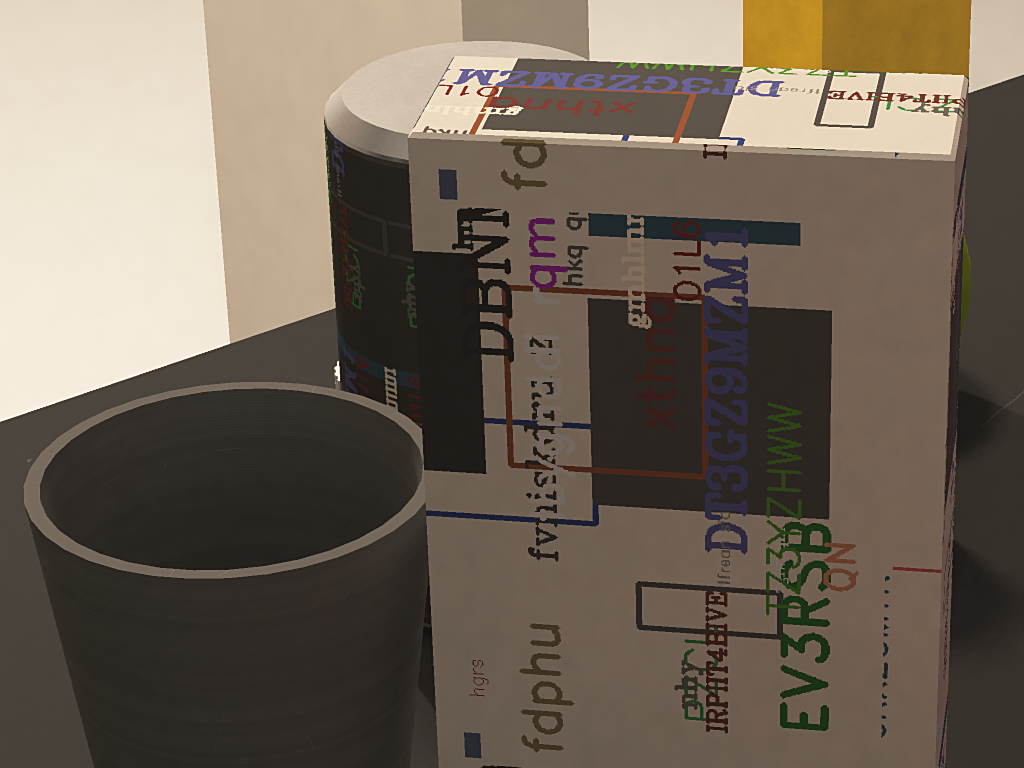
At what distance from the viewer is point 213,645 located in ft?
1.898

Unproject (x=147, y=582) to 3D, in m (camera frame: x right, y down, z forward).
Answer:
(-0.065, 0.035, 0.573)

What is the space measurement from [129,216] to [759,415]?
2.560 metres

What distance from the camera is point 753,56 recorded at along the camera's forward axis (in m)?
2.647

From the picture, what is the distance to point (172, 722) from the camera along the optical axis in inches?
23.25

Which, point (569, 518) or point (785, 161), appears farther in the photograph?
point (569, 518)

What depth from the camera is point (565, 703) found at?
582mm

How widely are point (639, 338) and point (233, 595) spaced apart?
8.9 cm

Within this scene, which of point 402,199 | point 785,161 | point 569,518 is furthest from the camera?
point 402,199

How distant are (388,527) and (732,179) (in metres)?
0.100

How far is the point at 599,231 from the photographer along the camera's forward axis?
539mm

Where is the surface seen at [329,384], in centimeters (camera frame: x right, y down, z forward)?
(-4.8, 0.0, 84.4)

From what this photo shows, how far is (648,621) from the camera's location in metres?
0.571

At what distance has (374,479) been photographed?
0.631 metres

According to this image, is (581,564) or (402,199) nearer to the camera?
(581,564)

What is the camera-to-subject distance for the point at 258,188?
2.650 metres

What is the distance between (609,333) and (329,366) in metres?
0.314

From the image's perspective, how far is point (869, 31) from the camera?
2.599 metres

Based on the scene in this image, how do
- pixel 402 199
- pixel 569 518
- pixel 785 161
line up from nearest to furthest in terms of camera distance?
pixel 785 161
pixel 569 518
pixel 402 199

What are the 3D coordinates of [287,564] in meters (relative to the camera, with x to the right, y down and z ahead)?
(-0.040, 0.032, 0.574)

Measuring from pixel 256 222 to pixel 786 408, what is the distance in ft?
7.030

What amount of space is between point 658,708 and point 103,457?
0.125m

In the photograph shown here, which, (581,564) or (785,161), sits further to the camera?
(581,564)
